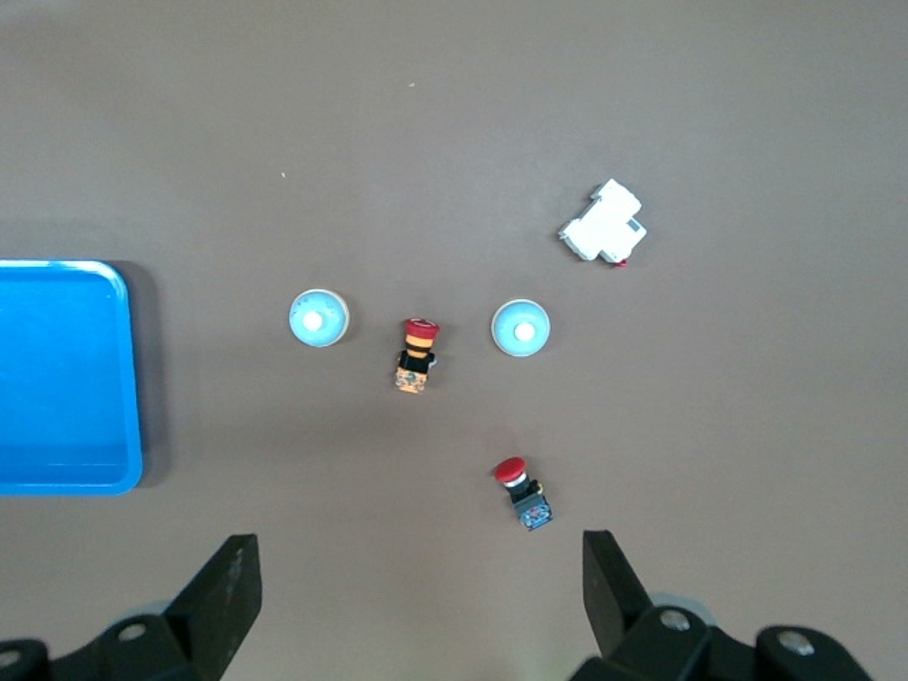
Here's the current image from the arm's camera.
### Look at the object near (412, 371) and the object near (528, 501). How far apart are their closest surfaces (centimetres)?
12.8 cm.

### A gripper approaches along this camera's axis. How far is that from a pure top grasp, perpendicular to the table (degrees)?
9°.

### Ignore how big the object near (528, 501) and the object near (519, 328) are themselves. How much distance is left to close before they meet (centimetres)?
12.3 cm.

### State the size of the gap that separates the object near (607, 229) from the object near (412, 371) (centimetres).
15.9 cm.

